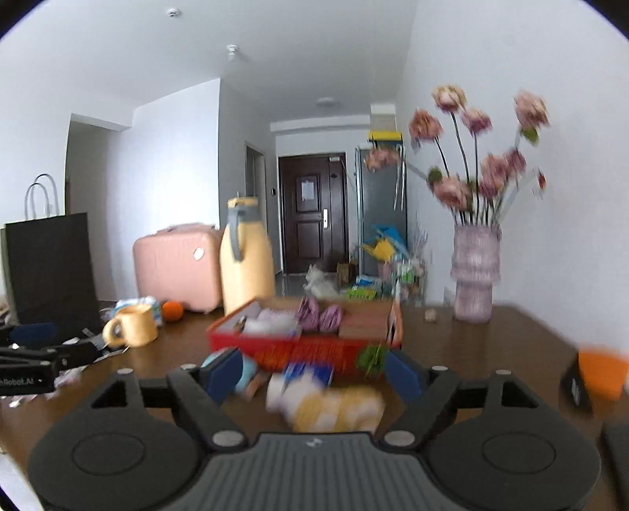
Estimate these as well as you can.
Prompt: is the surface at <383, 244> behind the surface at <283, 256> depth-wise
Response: No

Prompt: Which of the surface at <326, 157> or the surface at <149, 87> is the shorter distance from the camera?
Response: surface at <149, 87>

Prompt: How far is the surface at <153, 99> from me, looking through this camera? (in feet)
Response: 9.0

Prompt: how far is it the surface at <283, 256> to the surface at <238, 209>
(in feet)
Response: 15.0

